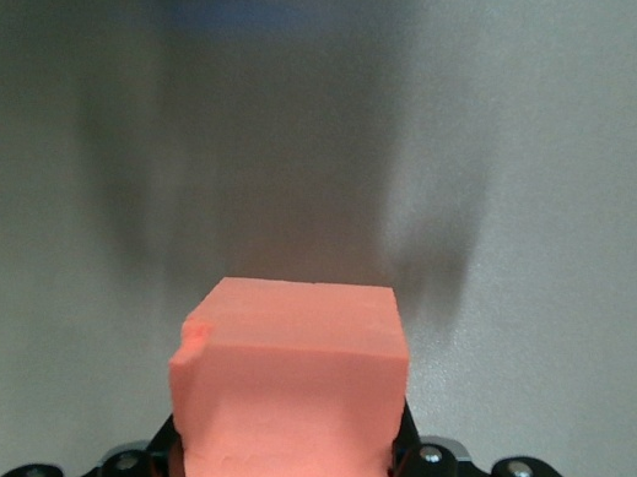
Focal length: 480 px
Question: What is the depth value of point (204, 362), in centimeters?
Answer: It's 11.7 cm away.

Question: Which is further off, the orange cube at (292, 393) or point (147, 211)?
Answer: Point (147, 211) is the farther one.

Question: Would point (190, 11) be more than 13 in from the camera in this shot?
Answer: No

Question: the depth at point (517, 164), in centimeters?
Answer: Roughly 16.0 cm.

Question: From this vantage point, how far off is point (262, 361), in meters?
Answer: I'd estimate 0.116 m.

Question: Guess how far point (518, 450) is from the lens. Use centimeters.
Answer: I'd say 18.0 cm.

